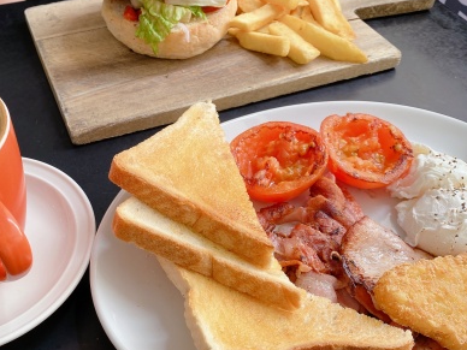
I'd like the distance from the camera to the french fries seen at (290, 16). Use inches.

24.6

